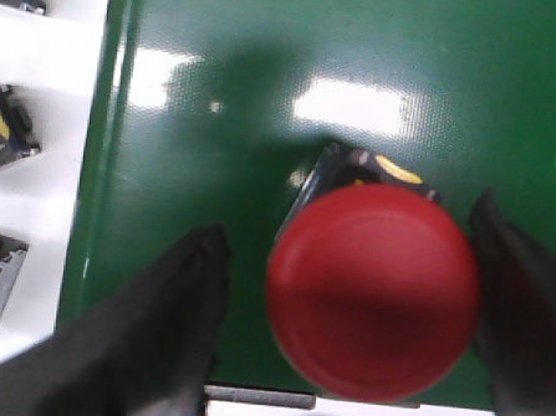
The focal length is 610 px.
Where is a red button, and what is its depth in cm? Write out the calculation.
Pixel: (372, 281)
Edge pixels: (372, 185), (372, 400)
Size in pixels = 400 - 185 = 215 px
Actual size ≈ 3.7 cm
Depth = focal length × actual size / size in pixels = 610 × 3.7 / 215 = 10.5 cm
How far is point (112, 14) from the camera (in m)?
0.174
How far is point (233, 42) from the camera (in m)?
0.177
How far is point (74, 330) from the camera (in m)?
0.080
